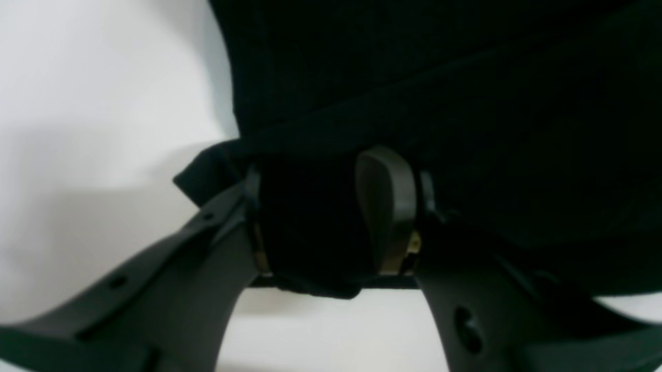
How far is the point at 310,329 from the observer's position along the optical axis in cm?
14.7

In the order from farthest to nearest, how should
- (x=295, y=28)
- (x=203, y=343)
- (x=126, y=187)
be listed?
1. (x=126, y=187)
2. (x=295, y=28)
3. (x=203, y=343)

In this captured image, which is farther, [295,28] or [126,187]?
[126,187]

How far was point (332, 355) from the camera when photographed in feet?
0.487

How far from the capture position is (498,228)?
13.0 cm

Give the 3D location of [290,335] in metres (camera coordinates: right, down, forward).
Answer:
(-0.025, 0.079, 0.151)

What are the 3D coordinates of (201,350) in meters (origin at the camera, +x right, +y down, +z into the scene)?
(-0.036, 0.043, 0.075)

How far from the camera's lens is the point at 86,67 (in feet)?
0.427

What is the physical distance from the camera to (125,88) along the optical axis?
0.130 m

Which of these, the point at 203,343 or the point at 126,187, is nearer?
the point at 203,343

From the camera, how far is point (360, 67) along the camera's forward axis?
0.370 feet

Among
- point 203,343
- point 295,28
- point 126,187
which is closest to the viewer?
point 203,343

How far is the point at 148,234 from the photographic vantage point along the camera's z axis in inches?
6.01

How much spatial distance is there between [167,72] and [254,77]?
0.044 metres

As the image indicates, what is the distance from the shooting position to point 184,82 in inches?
4.86

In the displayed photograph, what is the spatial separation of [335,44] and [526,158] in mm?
94

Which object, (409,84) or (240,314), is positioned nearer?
(409,84)

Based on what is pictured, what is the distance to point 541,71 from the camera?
0.112 m

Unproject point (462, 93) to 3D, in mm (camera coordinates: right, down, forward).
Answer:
(51, -39, 115)

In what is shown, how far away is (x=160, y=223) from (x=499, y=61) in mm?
177

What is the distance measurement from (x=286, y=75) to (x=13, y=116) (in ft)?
0.506

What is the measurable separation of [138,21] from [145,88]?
27mm
